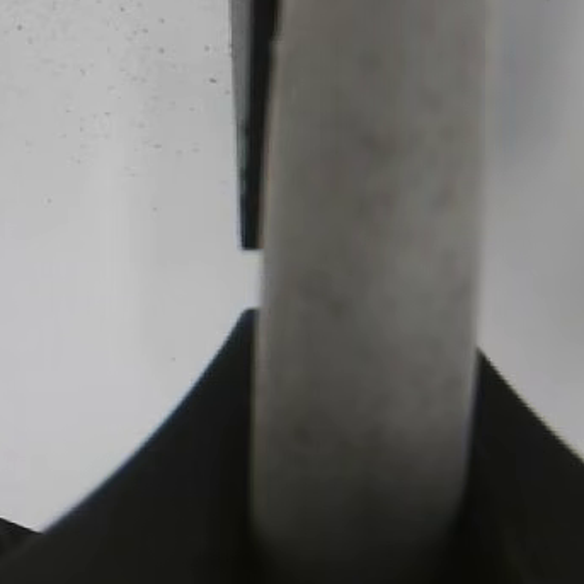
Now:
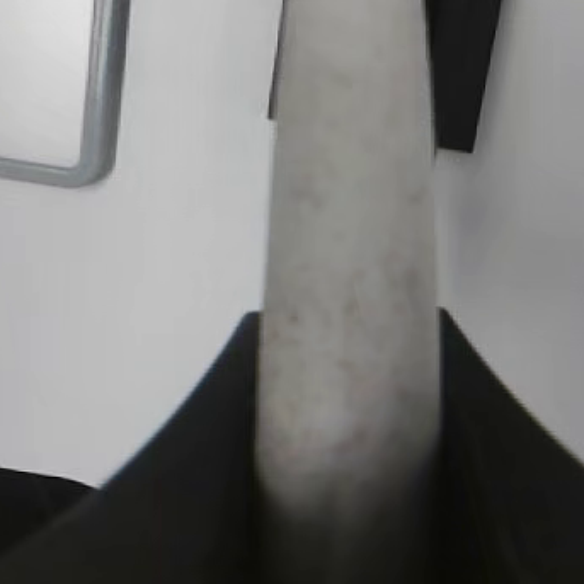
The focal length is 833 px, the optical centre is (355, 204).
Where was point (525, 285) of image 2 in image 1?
[528, 186]
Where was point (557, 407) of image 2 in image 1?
[566, 332]
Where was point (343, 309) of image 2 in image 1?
moved
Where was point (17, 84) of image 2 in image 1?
out of view
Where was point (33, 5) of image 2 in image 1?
out of view
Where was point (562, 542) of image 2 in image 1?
on the gripper
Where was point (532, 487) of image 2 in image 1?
on the gripper
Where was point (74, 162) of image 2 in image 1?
out of view
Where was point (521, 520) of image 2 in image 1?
on the gripper
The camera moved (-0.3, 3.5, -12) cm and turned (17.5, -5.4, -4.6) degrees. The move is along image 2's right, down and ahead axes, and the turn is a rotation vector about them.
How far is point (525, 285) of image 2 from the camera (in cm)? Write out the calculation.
Same point in image 1: (528, 186)
Lens distortion: small
With the camera's turn undone = (528, 186) rotated by (-17.5, 5.4, 4.6) degrees = (612, 468)
Parallax in y = 468 - 285 = 183 px
Pixels from centre = 468 - 204 = 264 px
Depth = (focal length * move down - pixels from centre * move ahead) / parallax = (833 * 3.5 - 264 * (-12)) / 183 = (2915.5 - (-3168)) / 183 = 6083.5 / 183 = 33.2 cm
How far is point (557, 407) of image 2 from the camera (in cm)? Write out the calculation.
Same point in image 1: (566, 332)
Lens distortion: small
With the camera's turn undone = (566, 332) rotated by (-17.5, 5.4, 4.6) degrees = (656, 647)
Parallax in y = 647 - 407 = 240 px
Pixels from centre = 647 - 204 = 443 px
Depth = (focal length * move down - pixels from centre * move ahead) / parallax = (833 * 3.5 - 443 * (-12)) / 240 = (2915.5 - (-5316)) / 240 = 8231.5 / 240 = 34.3 cm
